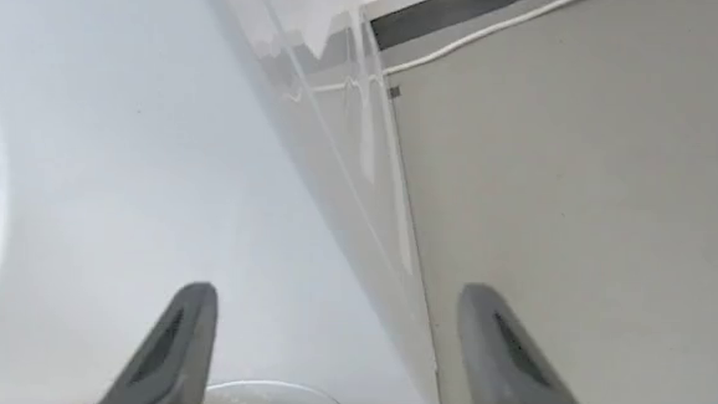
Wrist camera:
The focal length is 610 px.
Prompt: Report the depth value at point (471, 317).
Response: 10.3 cm.

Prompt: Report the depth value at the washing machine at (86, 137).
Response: 22.6 cm.

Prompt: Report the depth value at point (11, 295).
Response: 28.7 cm.

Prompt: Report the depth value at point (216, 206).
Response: 25.6 cm.

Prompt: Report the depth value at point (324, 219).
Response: 26.7 cm.

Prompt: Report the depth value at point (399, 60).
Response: 79.4 cm.

